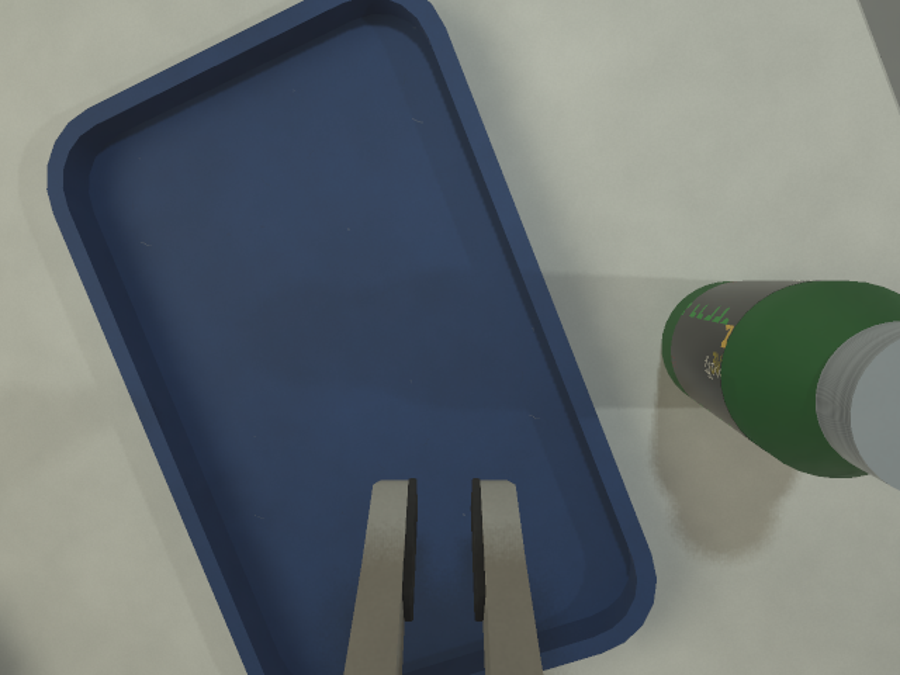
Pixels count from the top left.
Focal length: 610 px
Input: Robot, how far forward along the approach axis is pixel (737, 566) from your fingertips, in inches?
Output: 1.6 in
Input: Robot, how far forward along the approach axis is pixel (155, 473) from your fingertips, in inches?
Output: 3.2 in
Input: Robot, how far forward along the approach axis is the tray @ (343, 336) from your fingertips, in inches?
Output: 4.0 in
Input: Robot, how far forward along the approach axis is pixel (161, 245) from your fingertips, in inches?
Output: 5.1 in
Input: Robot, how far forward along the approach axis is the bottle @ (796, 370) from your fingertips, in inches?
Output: 0.6 in
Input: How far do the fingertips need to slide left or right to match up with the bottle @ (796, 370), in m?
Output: Right by 0.072 m
